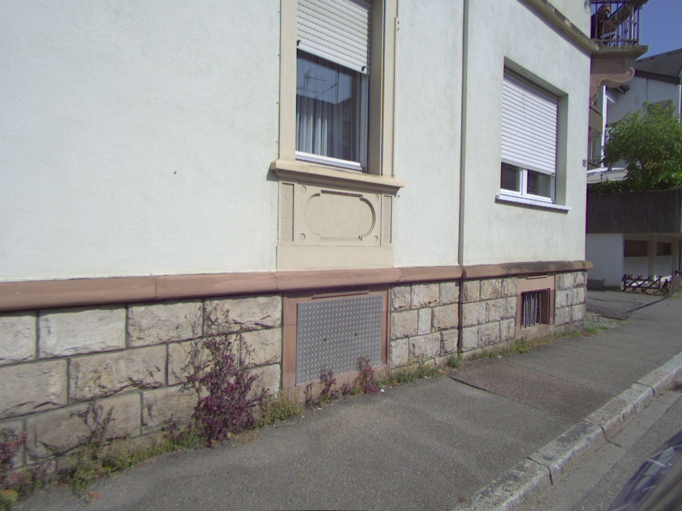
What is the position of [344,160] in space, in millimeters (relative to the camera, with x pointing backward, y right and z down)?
(-4491, 28, -977)

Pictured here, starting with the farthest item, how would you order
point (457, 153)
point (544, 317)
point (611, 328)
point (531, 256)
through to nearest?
point (611, 328) → point (544, 317) → point (531, 256) → point (457, 153)

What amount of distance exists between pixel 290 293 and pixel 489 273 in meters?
2.84

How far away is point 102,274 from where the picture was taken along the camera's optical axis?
248 cm

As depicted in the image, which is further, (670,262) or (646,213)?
(670,262)

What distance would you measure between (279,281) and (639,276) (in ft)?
59.2

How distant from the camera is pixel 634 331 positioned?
7.89 metres

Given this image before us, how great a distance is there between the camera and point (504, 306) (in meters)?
5.52

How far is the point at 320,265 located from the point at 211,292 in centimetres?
106

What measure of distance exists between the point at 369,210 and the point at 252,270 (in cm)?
137

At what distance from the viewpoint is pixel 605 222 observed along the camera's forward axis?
49.2ft

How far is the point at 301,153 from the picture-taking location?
3.75 meters

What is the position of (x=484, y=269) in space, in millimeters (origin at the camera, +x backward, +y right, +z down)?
(-5051, 1668, 160)

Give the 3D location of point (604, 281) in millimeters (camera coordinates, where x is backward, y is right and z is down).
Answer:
(-15112, 9074, 866)

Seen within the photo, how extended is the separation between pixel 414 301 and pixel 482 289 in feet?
4.02

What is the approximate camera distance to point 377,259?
4.07 m

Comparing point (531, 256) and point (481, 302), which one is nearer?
point (481, 302)

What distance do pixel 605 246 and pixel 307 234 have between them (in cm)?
1489

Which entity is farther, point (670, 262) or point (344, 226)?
point (670, 262)

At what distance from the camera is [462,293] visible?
4.94m

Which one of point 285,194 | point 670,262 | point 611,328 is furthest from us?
point 670,262

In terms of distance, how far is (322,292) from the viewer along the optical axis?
3.59 meters

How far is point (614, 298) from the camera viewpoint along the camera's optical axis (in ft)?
41.0
